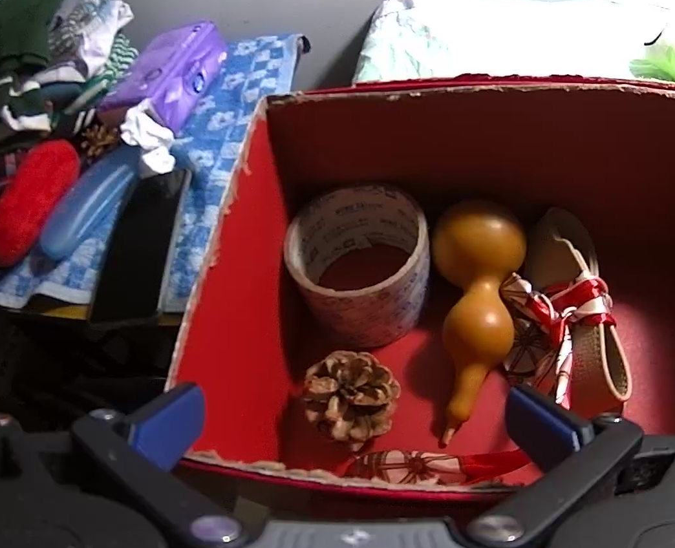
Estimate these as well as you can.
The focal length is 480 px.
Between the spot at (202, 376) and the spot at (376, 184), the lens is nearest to the spot at (202, 376).
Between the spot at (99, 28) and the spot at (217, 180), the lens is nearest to the spot at (217, 180).
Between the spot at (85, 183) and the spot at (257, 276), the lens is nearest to the spot at (257, 276).
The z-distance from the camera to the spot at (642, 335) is 255 mm.
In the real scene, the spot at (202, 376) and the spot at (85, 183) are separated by 356 mm, point to point.
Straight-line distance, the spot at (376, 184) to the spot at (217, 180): 197 mm.
